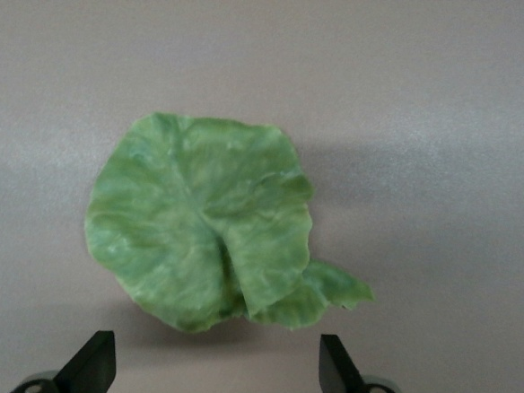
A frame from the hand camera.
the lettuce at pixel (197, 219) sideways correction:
Left by 1 centimeter
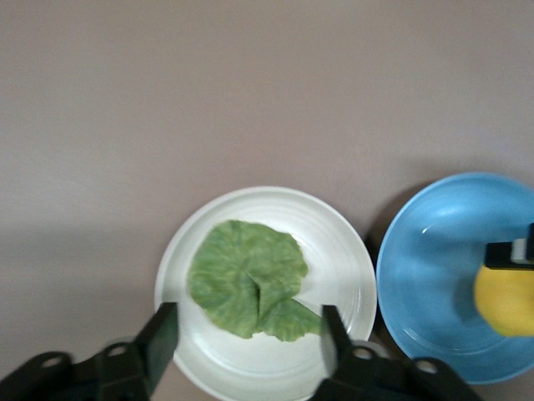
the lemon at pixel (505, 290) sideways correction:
Right by 20 centimeters
